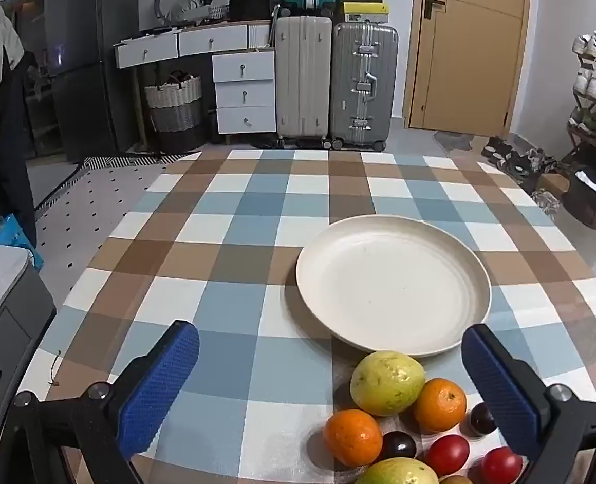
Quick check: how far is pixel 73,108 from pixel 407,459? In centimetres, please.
Roughly 234.9 cm.
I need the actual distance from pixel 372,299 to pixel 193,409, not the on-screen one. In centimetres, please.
They're about 19.3 cm apart.
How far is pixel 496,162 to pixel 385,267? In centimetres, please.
Just about 177.1 cm.
